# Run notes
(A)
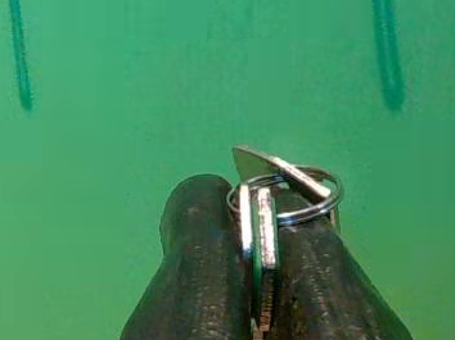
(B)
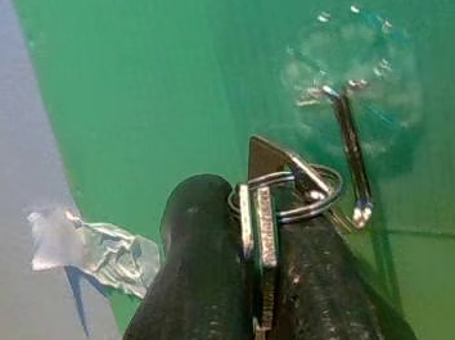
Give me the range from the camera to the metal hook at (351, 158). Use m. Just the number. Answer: 0.107
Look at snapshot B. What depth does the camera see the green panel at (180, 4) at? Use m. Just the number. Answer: 0.119
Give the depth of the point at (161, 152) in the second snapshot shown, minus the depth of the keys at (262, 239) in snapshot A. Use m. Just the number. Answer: 0.064
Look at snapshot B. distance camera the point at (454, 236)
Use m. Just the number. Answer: 0.102
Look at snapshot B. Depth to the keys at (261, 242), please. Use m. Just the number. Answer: 0.086
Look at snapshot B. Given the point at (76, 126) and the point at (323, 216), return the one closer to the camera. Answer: point at (323, 216)
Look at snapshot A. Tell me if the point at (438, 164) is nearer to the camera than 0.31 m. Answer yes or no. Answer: yes
